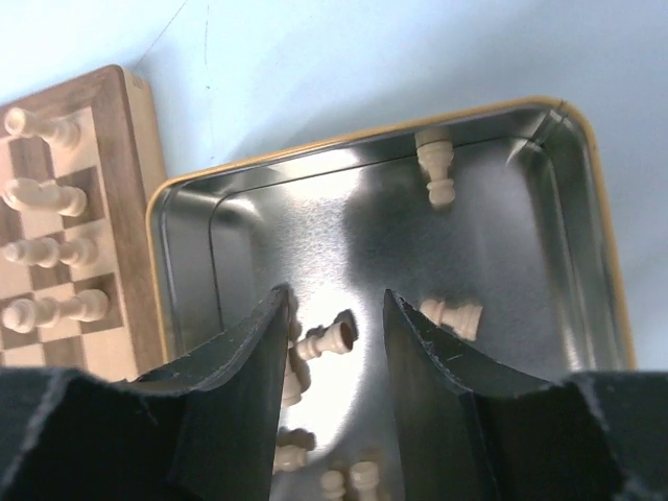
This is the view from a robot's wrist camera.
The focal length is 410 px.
> If the gripper moves 60 mm straight forward, do its fingertips undershoot the position level with the board at <115, 164>?
A. Yes
B. No
A
> is the pale pawn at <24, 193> on the right or left of the robot hand in this shot?
A. right
B. left
B
> Name the horizontal side of the board at <115, 164>, as seen in the picture, where the gripper is.
A. left
B. right
B
